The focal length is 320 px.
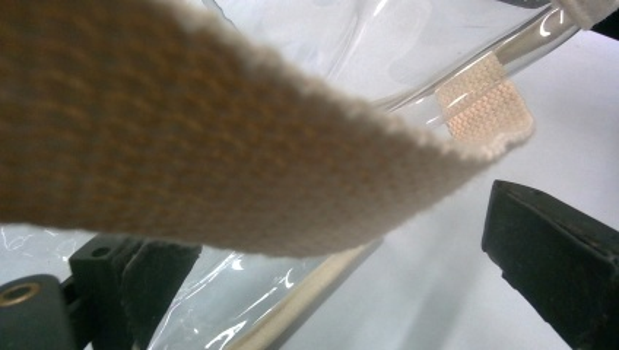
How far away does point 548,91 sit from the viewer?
32.3 cm

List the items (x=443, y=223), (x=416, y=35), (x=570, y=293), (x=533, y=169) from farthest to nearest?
1. (x=416, y=35)
2. (x=533, y=169)
3. (x=443, y=223)
4. (x=570, y=293)

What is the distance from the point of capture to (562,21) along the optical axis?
0.349ft

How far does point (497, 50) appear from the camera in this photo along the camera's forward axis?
11.3cm

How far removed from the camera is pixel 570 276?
0.198ft

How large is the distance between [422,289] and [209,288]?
0.107 metres

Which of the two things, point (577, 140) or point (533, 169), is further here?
point (577, 140)

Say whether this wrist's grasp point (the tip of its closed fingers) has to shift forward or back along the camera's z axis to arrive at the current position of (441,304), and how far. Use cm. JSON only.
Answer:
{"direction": "forward", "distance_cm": 4.6}

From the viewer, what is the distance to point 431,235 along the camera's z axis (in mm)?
187

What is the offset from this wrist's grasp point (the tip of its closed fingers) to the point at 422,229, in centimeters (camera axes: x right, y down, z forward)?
(5.8, 2.5, 7.5)

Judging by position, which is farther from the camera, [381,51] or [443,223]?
[381,51]

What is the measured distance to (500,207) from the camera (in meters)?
0.077

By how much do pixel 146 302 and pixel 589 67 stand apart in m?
0.500

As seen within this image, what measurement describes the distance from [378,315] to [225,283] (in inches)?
2.94

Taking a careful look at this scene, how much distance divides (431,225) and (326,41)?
23.4 cm

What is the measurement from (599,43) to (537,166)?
13.09 inches

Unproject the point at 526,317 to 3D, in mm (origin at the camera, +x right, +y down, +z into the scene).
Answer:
(111, 73, 161)

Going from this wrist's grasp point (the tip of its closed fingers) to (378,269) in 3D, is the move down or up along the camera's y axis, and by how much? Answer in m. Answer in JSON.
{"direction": "down", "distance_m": 0.042}

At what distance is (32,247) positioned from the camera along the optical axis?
152 millimetres

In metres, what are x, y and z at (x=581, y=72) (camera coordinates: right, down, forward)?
(0.313, -0.119, 0.361)

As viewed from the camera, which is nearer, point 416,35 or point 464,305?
point 464,305

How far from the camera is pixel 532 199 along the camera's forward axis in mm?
71

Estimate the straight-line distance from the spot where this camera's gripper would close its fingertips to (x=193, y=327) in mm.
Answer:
85

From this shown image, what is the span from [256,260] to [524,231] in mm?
120

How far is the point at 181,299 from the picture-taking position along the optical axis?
142 mm

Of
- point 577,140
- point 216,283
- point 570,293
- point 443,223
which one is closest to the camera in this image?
point 570,293

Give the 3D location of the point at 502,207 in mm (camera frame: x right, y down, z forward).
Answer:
(47, 8, 76)
